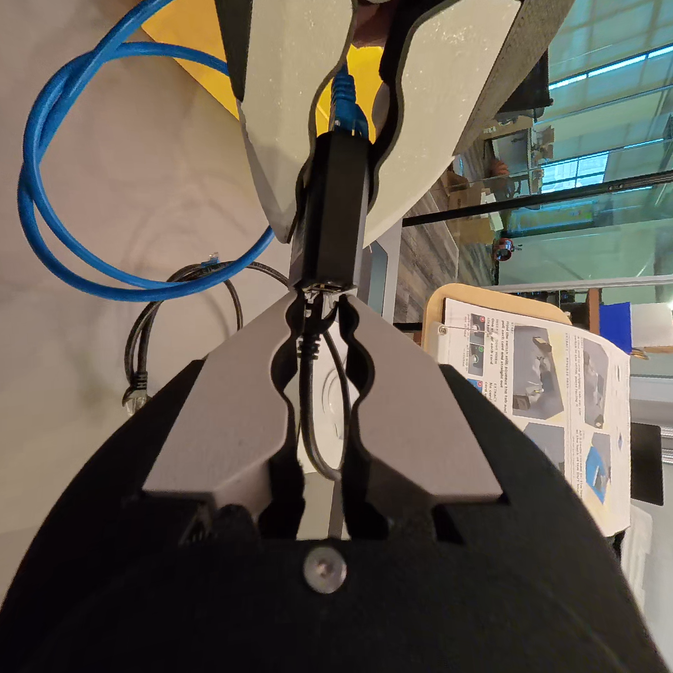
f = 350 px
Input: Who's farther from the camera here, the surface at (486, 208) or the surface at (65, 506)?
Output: The surface at (486, 208) is further away.
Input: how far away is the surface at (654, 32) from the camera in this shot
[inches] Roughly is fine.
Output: 179 inches.
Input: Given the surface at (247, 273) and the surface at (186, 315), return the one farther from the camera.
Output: The surface at (247, 273) is further away.
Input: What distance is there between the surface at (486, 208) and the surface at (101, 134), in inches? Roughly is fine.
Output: That's roughly 76 inches.
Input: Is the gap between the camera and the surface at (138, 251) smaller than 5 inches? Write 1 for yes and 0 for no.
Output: 0
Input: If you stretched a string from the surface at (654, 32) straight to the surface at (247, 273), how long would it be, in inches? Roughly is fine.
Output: I get 276 inches.
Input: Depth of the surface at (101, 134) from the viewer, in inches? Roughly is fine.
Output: I'd say 10 inches.
